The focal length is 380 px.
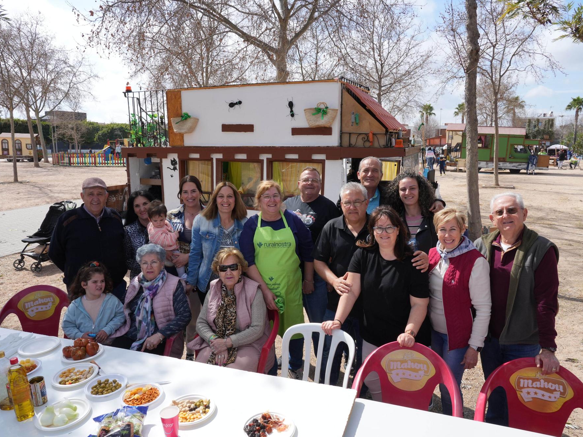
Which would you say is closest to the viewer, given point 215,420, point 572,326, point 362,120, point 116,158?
point 215,420

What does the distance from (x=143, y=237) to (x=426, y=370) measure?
9.85 feet

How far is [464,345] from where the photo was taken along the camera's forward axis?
2709 millimetres

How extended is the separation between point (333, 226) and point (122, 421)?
212cm

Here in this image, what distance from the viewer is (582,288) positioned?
6.17 metres

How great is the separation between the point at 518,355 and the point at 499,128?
105ft

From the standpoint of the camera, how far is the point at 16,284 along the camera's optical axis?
21.3 ft

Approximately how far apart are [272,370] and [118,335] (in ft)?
4.57

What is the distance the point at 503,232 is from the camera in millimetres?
2684

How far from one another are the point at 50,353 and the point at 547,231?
11.2m

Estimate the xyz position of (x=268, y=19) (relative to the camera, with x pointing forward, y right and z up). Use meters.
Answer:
(12.94, -0.79, 6.80)

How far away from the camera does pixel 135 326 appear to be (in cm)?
337

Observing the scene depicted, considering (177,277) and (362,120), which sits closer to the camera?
(177,277)

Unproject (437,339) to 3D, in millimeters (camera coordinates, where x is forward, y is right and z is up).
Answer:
(2911, 1117, -922)

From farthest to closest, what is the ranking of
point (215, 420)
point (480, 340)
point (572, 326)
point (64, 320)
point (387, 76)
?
point (387, 76), point (572, 326), point (64, 320), point (480, 340), point (215, 420)

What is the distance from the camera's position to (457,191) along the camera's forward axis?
56.6 ft

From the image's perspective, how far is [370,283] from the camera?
2.86 metres

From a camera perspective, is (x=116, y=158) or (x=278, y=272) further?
(x=116, y=158)

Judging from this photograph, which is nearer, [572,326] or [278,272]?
[278,272]

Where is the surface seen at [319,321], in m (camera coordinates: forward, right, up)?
(3.84, 0.29, -1.04)

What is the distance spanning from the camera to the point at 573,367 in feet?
13.0

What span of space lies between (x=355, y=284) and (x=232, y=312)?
3.48 feet

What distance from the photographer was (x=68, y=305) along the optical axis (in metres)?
3.62
